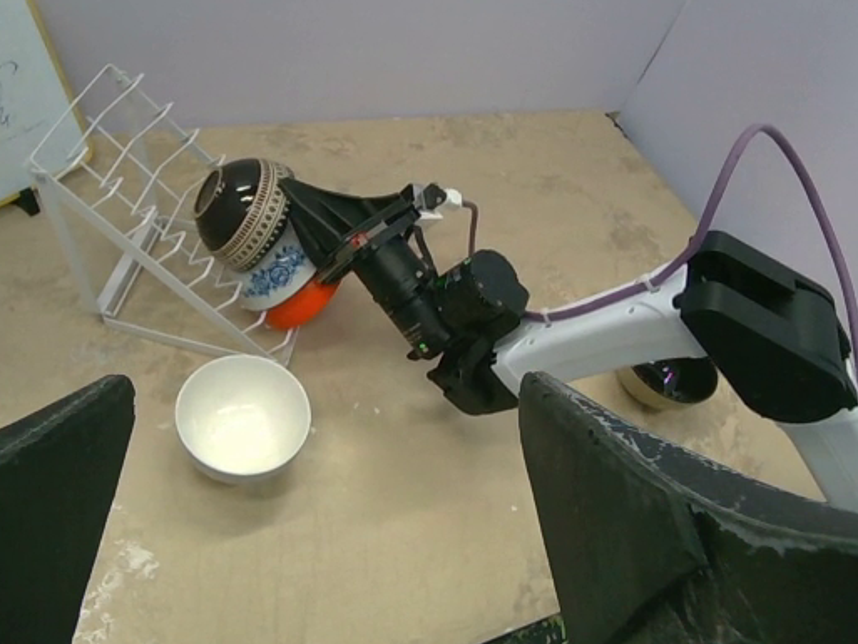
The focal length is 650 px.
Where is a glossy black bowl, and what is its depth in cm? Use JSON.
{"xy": [240, 208], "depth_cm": 56.7}
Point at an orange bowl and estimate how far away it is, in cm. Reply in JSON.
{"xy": [310, 300], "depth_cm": 63.4}
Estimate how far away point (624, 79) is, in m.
1.136
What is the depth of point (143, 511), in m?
0.562
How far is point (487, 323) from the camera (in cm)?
55.5
